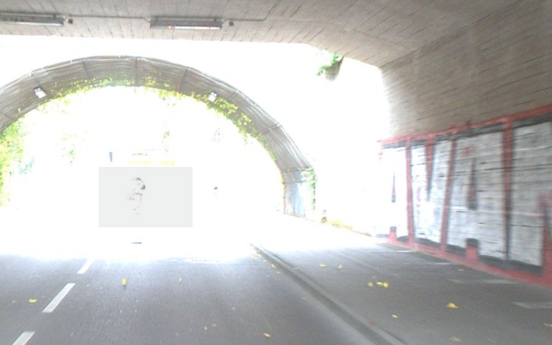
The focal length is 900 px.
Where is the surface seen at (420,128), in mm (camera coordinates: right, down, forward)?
(3184, -922, 20450)

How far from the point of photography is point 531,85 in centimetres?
1452

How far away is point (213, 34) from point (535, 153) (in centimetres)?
1006

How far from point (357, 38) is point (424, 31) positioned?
9.41 ft

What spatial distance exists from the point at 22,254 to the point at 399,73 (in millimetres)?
9993

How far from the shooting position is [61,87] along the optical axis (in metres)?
36.6

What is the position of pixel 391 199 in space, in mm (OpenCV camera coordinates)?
(2819, 641, 22703)

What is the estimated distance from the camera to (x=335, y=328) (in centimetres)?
997

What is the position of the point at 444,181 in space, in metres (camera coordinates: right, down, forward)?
(3.37, 0.18, 18.67)

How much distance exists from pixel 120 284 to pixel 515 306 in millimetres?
5665

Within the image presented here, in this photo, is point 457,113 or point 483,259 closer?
point 483,259

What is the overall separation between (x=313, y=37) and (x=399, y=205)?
4.45 m

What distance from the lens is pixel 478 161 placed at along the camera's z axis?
54.8 feet

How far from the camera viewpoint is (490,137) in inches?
637

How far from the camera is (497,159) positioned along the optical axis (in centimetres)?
1575

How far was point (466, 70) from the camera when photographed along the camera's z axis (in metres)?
17.6

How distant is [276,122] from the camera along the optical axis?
108 feet

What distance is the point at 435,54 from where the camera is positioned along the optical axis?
767 inches

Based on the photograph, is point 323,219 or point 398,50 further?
point 323,219

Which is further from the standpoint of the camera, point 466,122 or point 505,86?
point 466,122

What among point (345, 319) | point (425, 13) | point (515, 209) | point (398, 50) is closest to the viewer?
point (345, 319)

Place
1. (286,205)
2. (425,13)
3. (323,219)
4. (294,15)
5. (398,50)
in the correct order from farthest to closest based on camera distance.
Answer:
(286,205), (323,219), (398,50), (294,15), (425,13)

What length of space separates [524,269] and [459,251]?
10.1ft
